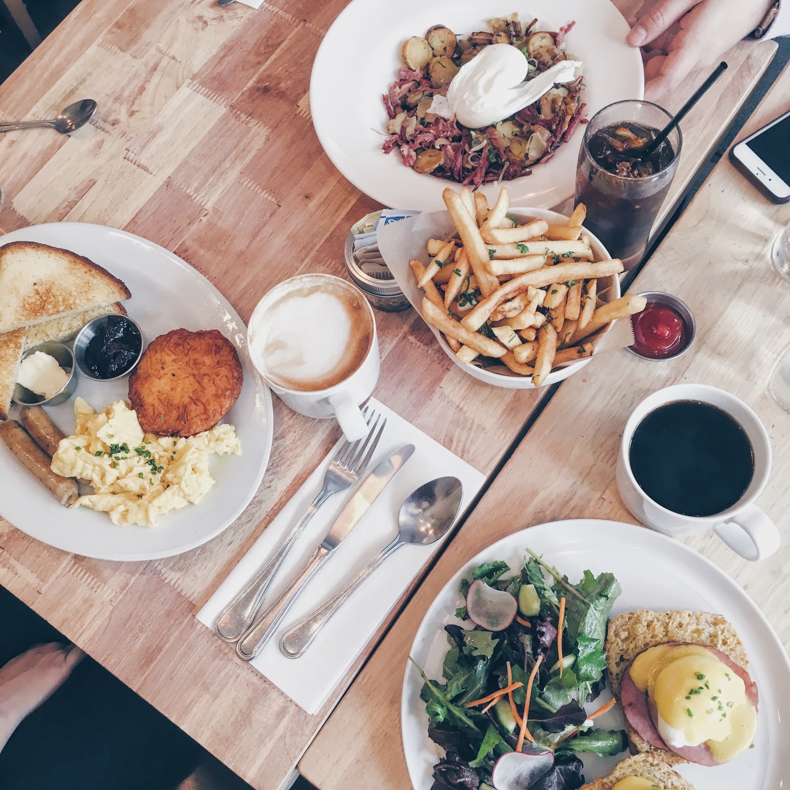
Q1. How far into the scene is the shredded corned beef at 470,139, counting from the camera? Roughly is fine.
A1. About 706 mm

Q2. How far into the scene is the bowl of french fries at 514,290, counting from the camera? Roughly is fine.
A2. About 595 mm

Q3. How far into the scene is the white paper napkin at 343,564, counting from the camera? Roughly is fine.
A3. About 637 mm

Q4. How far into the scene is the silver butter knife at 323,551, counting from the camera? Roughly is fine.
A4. About 634 mm

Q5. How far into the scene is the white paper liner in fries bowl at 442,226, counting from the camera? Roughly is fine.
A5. About 633 mm

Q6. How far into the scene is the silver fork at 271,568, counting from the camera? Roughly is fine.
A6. About 633 mm

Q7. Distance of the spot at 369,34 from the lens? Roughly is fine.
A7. About 721 mm

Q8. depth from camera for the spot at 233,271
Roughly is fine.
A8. About 717 mm

